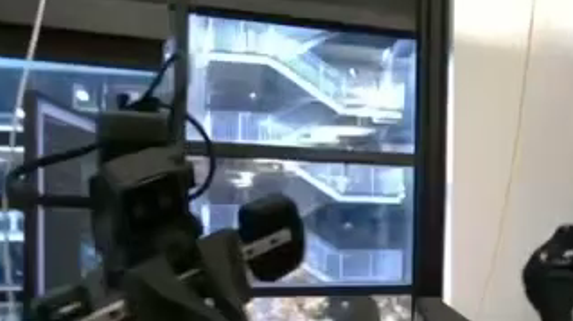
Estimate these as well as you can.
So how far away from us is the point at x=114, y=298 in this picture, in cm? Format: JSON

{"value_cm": 39.0}

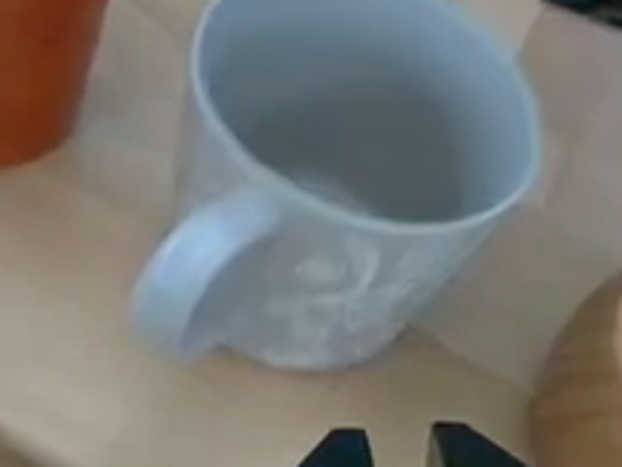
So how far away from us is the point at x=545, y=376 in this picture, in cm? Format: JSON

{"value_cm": 32.7}

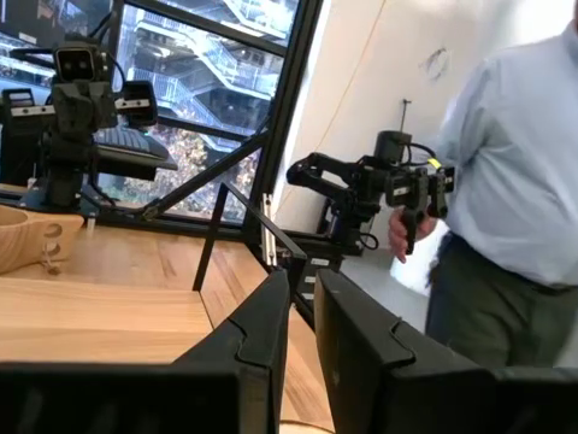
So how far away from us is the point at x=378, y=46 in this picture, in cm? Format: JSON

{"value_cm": 341.2}

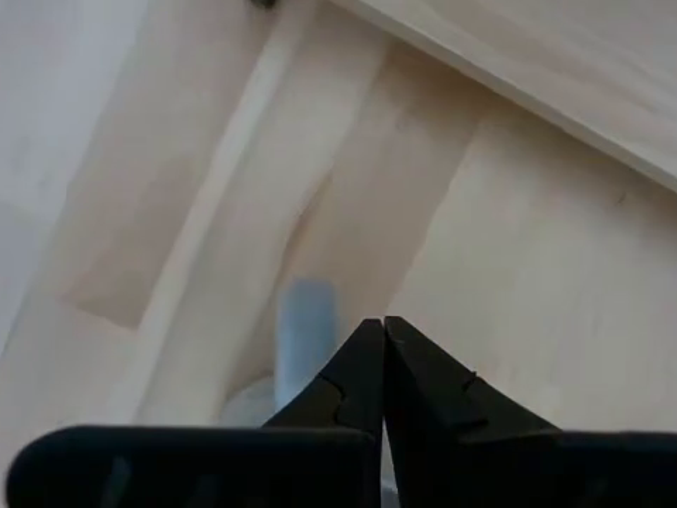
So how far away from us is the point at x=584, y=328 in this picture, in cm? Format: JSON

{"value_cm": 20.2}

